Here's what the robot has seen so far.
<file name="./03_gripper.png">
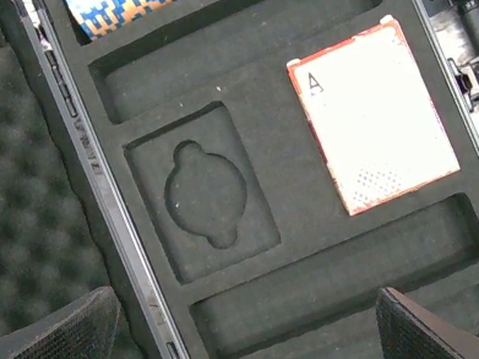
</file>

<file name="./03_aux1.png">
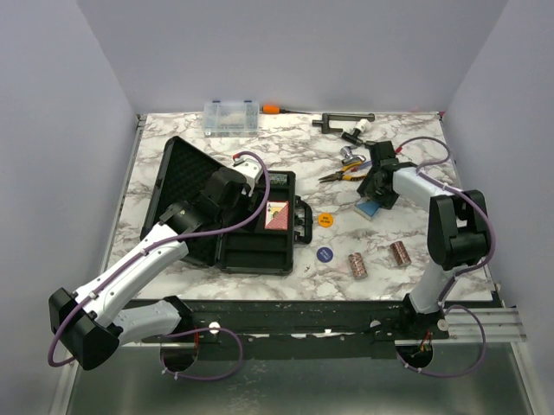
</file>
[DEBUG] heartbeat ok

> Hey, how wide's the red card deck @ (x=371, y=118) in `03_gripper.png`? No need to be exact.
roughly 66 mm
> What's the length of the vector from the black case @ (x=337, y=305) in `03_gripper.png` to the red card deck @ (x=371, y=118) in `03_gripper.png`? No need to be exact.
roughly 113 mm
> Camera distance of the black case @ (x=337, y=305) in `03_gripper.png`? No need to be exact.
roughly 296 mm
